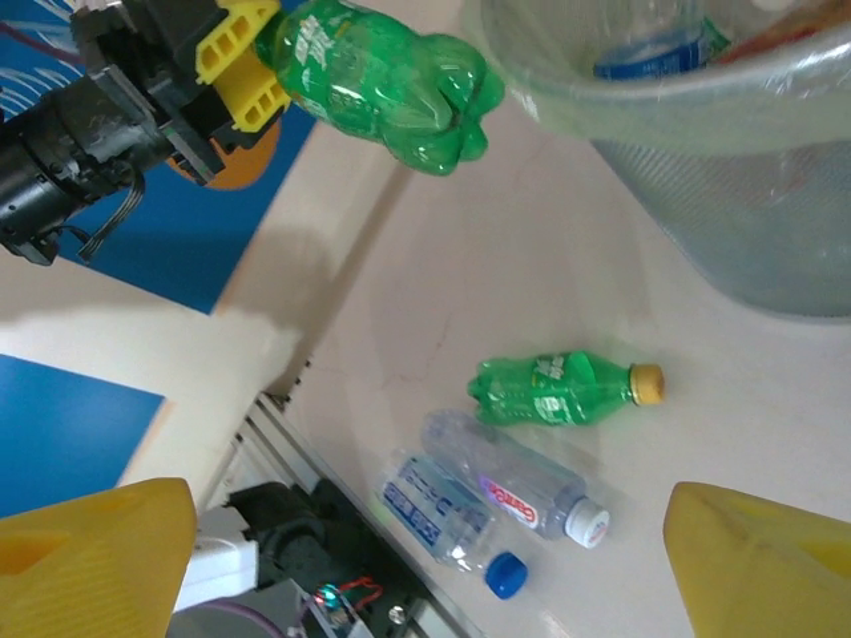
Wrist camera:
Question: Looking at the bottle at <515, 477> and the white cap at <587, 524>, which would be longer if you measured them in real life?
Answer: the bottle

Question: Toward the bin at <734, 153>: does the blue cap at <507, 572> go closer to the camera or farther from the camera?
Answer: closer

Question: In the camera view, which way is the bottle at <515, 477> from the bin at <734, 153>: left or right?
Answer: left

